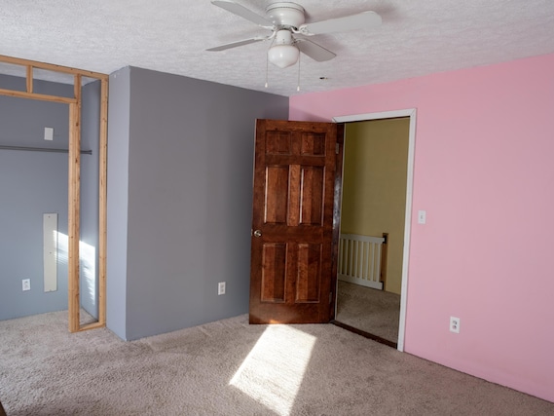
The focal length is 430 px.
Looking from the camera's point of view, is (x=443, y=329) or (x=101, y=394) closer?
(x=101, y=394)

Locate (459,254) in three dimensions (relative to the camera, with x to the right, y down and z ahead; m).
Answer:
(1.35, 0.35, 3.20)

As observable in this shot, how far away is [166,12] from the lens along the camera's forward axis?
7.08ft

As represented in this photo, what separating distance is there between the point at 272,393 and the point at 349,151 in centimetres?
369

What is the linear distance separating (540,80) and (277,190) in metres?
2.14

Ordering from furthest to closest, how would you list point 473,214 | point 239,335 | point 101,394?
point 239,335 > point 473,214 > point 101,394

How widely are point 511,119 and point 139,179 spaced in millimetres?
2767

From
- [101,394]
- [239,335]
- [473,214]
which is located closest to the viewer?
[101,394]

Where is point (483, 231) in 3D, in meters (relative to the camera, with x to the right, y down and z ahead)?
(1.47, 0.17, 3.07)

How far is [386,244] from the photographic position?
17.5 feet

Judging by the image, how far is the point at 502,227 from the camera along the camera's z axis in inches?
117

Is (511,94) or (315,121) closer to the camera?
(511,94)

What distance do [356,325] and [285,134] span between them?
1911 millimetres

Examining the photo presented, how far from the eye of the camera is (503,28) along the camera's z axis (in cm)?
230

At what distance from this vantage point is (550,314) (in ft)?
9.13

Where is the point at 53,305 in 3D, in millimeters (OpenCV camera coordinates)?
(-2194, 954, 4110)

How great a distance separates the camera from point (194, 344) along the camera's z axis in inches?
136

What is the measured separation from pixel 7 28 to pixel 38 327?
248 cm

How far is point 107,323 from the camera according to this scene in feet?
12.2

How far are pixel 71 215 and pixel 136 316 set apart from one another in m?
1.01

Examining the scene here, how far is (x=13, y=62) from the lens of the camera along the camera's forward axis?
3.13 meters

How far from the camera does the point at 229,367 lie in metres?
3.08

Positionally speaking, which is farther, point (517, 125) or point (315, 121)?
point (315, 121)
